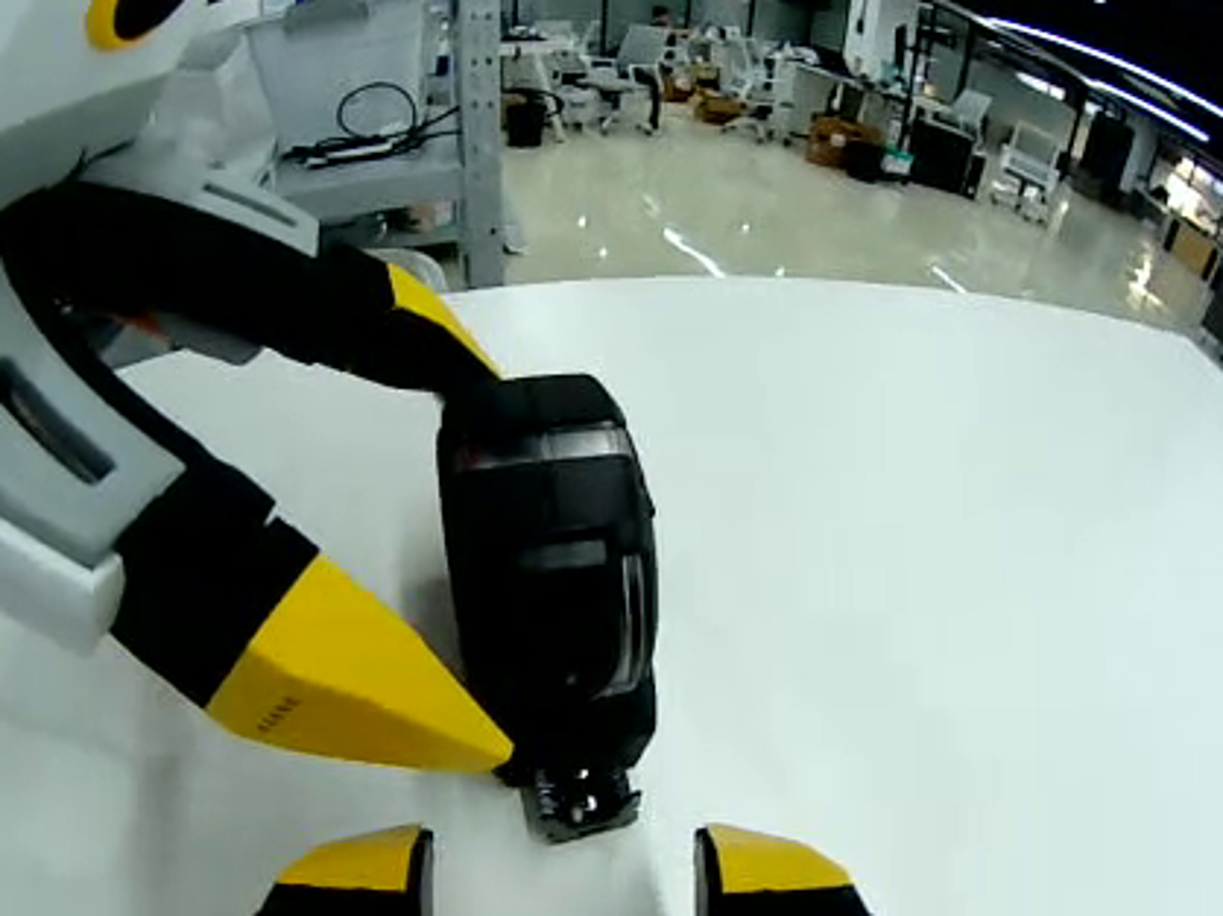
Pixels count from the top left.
need width of the black rounded tape measure at (548, 566)
about 44 mm
How far into the scene is the black rounded tape measure at (548, 566), counting from the camera?
about 123 mm
